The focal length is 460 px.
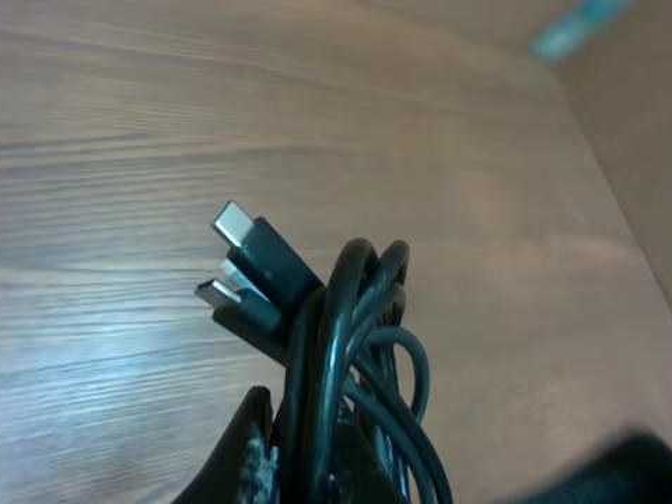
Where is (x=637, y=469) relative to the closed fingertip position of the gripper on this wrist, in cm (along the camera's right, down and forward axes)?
(10.9, 4.0, 6.4)

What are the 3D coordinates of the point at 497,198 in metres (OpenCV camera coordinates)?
(0.214, -0.072, 0.621)

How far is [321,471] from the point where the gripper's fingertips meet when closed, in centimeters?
2.1

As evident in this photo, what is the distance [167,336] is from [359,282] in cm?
28.0

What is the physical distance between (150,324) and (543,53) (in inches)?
34.53

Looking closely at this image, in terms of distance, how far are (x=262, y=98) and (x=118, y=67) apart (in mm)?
143

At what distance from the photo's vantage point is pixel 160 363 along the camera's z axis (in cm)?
32.7

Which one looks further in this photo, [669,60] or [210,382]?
[669,60]

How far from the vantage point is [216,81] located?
0.457 metres

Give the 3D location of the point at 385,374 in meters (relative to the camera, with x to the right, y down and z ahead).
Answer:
(0.013, 0.032, 0.120)

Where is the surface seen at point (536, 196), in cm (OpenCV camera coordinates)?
(28.7, -7.9, 67.2)

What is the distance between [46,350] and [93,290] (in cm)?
5.1

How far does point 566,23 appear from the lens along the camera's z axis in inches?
33.38

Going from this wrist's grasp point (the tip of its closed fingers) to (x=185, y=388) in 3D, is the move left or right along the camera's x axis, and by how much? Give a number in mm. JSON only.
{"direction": "left", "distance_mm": 104}

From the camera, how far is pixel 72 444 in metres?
0.281

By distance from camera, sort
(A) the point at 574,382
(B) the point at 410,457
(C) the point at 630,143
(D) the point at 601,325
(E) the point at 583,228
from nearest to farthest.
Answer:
(B) the point at 410,457 < (A) the point at 574,382 < (D) the point at 601,325 < (E) the point at 583,228 < (C) the point at 630,143

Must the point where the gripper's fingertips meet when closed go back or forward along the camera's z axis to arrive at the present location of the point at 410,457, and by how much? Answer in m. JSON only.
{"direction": "forward", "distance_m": 0.024}

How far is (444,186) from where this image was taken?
0.574 m

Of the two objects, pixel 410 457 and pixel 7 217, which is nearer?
pixel 410 457

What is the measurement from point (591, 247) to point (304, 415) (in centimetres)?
72.0

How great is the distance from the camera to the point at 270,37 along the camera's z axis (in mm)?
523

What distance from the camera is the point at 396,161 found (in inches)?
21.55

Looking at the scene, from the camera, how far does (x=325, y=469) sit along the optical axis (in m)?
0.076

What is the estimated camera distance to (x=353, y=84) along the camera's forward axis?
1.848ft

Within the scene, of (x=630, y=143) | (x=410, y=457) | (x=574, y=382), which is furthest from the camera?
(x=630, y=143)

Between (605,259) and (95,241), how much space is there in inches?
26.98
